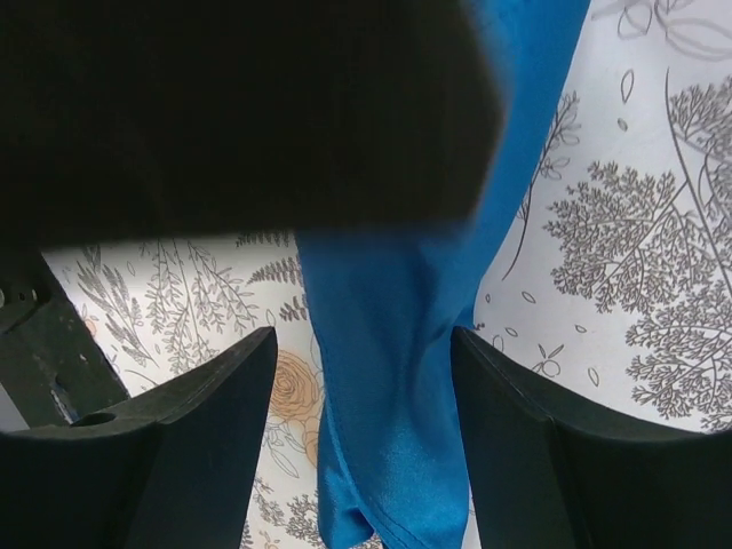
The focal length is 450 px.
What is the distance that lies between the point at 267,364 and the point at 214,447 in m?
0.045

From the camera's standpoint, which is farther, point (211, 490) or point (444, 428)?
point (444, 428)

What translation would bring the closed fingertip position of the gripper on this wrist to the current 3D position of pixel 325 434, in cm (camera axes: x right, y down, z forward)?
(-1.6, 4.7, 4.2)

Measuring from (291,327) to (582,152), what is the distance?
141 millimetres

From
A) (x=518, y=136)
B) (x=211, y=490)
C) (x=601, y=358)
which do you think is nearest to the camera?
(x=211, y=490)

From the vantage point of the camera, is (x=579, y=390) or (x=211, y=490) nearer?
(x=211, y=490)

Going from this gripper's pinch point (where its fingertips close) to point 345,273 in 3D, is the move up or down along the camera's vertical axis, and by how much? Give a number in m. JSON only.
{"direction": "up", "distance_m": 0.021}

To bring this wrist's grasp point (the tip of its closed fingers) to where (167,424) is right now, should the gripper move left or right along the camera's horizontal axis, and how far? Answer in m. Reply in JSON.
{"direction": "left", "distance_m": 0.030}

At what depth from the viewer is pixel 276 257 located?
205 millimetres

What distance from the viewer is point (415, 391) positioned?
153 millimetres

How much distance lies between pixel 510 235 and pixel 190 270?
15.6 cm

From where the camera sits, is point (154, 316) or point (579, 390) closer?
point (579, 390)

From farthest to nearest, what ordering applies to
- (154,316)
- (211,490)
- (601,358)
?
(154,316)
(601,358)
(211,490)

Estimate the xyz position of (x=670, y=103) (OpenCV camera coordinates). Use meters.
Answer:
(0.092, -0.053, 0.134)

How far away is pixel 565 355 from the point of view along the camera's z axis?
0.550 ft

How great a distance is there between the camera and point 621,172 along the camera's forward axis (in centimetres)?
14.4

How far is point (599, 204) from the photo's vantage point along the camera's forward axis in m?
0.149

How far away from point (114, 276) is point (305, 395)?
12.9 cm

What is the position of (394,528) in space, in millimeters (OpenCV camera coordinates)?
(11, 99, 177)

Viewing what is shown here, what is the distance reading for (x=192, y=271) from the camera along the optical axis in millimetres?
227

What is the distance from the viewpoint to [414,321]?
14.3 centimetres

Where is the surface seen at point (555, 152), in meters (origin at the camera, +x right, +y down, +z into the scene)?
(0.063, -0.042, 0.150)

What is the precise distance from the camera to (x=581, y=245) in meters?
0.155

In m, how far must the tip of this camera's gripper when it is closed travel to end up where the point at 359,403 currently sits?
0.029

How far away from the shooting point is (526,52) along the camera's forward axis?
0.378ft

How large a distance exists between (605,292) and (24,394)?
15.07 inches
